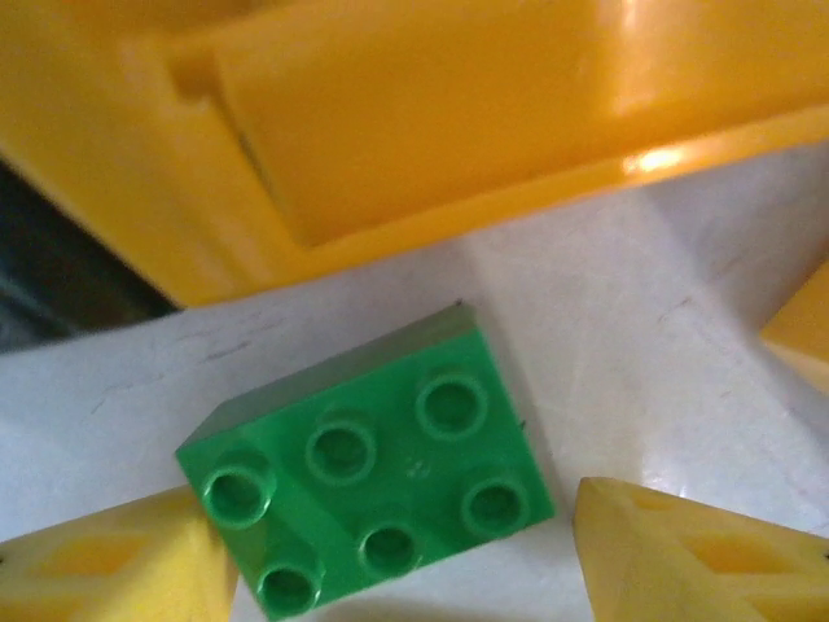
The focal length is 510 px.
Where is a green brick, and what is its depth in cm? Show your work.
Pixel: (378, 463)
Endpoints: (317, 366), (404, 573)
Size in pixels = √((404 − 317)² + (573 − 366)²) = 225 px
True size ≈ 3.3 cm
Depth = focal length × true size ÷ size in pixels = 510 × 3.3 ÷ 225 = 7.5 cm
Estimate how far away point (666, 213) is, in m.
0.085
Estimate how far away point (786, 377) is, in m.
0.090
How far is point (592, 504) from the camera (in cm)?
8.3
